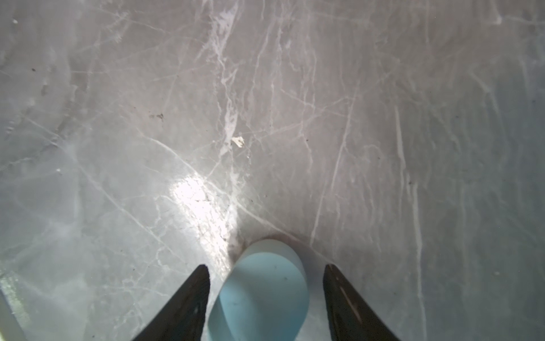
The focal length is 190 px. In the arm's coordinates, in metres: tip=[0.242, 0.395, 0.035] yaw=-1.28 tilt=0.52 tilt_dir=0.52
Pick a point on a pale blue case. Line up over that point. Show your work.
Pale blue case: pixel (262, 295)
Going straight down, the gripper lands at: (264, 273)
Gap right in the picture: about 0.000 m
Gap up in the picture: about -0.007 m
Picture right, in the arm's axes = (cos(yaw), sin(yaw)) = (cos(-1.28), sin(-1.28)) = (0.287, -0.958)
Picture up, in the arm's axes = (-sin(yaw), cos(yaw)) = (0.958, 0.287)
Move = gap right * picture right + gap up * picture up = 0.000 * (0.287, -0.958) + (-0.007) * (0.958, 0.287) = (-0.007, -0.002) m
Target = tip + move = (0.242, 0.395) + (-0.007, -0.002) = (0.235, 0.393) m
Distance to move = sqrt((-0.007)^2 + (-0.002)^2) = 0.007 m
Lined up already (within 0.02 m)? 0.007 < 0.02, so yes
